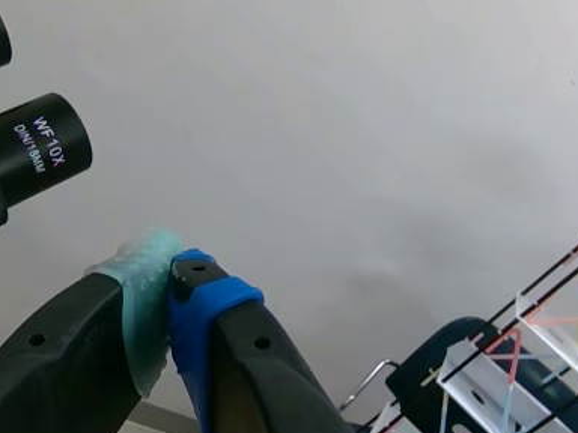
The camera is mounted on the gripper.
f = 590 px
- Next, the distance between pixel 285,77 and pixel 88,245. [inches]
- It's about 20 inches.
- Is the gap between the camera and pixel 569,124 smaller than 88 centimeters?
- No
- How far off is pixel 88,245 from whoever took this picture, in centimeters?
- Around 117 centimeters.
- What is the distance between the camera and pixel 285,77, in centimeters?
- The depth is 103 centimeters.
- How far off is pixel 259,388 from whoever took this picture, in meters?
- I'd say 0.08 meters.
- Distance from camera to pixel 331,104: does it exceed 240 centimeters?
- No
